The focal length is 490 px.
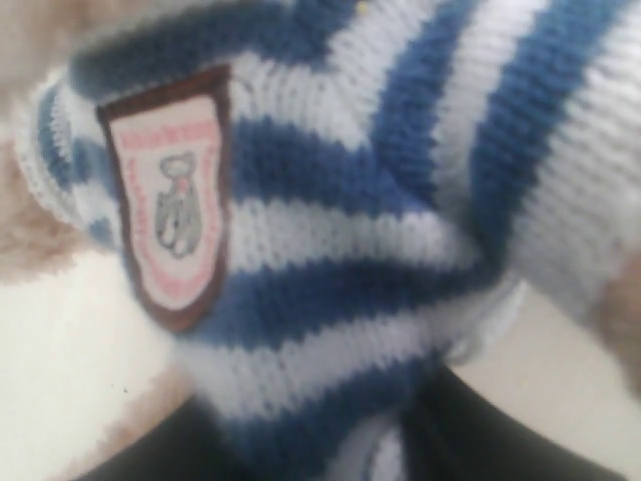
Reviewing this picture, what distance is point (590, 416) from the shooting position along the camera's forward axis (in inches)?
7.86

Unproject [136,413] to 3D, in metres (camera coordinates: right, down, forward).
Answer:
(-0.111, 0.120, 0.305)

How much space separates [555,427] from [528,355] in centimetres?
3.3

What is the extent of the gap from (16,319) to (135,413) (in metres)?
0.10

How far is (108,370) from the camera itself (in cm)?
30.3

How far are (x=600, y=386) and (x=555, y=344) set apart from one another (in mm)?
23

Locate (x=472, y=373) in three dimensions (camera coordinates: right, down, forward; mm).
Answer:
(67, 67, 215)

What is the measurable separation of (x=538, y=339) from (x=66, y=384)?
28.6 cm

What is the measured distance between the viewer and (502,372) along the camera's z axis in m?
0.21

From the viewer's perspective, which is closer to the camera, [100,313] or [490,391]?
[490,391]

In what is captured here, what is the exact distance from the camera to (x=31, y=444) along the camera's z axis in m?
0.36

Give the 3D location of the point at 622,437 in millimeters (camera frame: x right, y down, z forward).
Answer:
(120, 87, 196)

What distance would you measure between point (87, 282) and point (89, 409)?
0.299 feet

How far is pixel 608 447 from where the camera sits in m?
0.20

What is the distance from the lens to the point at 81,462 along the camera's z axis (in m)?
0.34

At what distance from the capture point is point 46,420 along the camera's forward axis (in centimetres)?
34.2

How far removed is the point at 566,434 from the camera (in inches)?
8.11

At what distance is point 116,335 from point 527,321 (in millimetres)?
226

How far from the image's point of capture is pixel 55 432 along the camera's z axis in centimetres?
34.2
